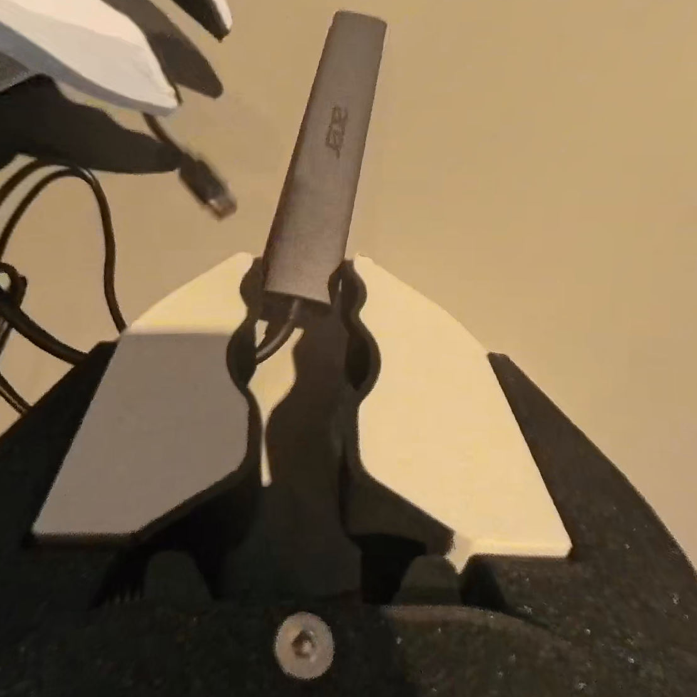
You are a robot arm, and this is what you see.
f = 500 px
Prompt: Tell me how far into the scene the surface at [200, 366] sits, measured from the camera. Measure in inches.
Response: 3.4 inches

Prompt: Tell me the distance from the viewpoint to the surface at [280, 634]. Measure in inches.
Response: 2.1 inches

Prompt: Which is closer to where the photo was taken from, the surface at [441, 395] or the surface at [152, 586]?
Response: the surface at [152, 586]

Prompt: hey which is further back, the surface at [252, 457] or the surface at [602, 323]
Response: the surface at [602, 323]

